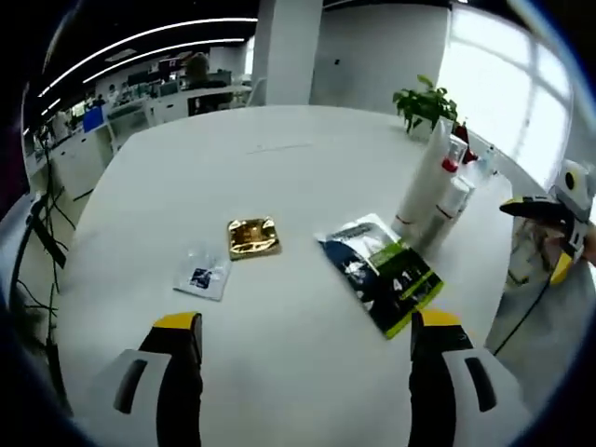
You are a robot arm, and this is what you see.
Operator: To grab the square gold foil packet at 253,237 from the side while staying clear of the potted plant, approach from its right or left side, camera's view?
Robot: left
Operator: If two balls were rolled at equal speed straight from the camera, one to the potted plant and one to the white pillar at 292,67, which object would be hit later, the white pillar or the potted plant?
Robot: the white pillar
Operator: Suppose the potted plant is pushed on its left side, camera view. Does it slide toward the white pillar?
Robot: no
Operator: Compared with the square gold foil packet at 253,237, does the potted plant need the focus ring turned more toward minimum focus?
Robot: no
